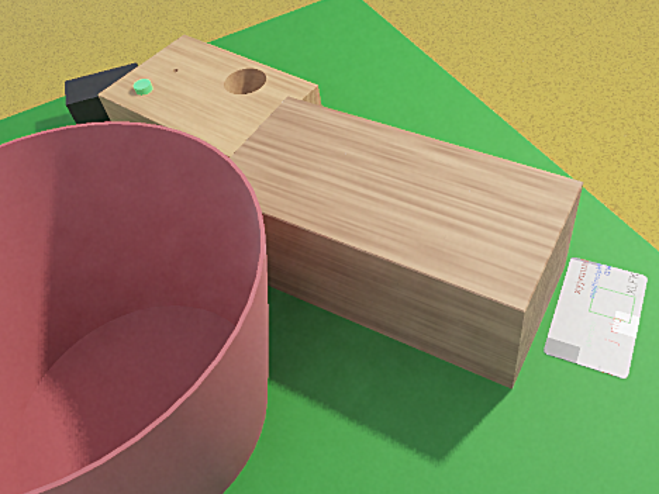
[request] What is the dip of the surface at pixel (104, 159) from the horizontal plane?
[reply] 80°.
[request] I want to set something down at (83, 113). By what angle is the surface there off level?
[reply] 90°.
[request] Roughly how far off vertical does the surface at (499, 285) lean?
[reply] 90°.
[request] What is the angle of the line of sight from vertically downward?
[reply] 40°.
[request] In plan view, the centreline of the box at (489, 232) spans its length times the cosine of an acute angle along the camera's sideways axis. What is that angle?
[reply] 31°.
